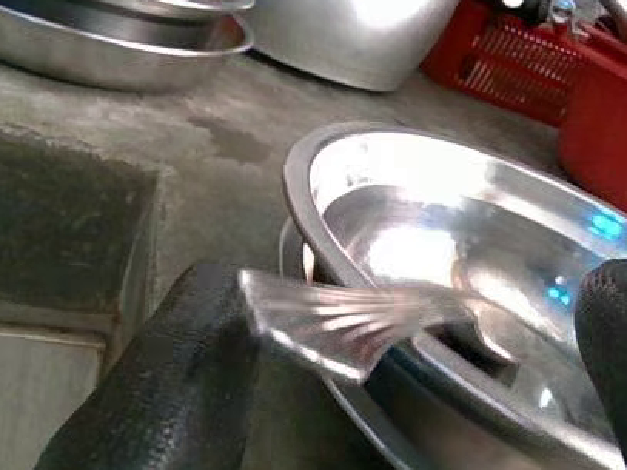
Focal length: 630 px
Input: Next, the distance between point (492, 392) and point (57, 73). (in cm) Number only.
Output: 23.4
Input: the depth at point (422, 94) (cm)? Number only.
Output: 51.4
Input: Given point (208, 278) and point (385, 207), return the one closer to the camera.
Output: point (208, 278)
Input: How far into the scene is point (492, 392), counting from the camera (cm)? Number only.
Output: 10.0
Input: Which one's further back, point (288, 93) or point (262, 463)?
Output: point (288, 93)
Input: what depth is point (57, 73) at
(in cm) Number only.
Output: 26.8
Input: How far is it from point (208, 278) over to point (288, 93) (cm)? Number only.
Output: 30.4
